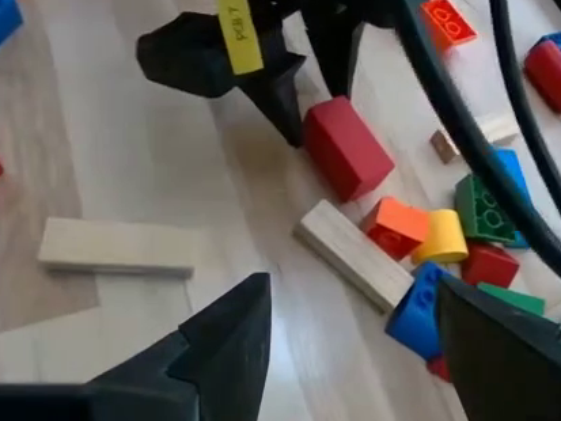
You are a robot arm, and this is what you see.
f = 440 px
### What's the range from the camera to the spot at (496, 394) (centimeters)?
7.6 cm

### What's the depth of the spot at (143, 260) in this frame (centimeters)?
23.2 cm

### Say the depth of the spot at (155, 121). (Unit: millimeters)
288 mm

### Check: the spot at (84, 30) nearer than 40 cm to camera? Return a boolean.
true

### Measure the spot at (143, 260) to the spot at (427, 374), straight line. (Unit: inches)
6.8 in

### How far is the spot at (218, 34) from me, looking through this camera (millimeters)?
193 mm

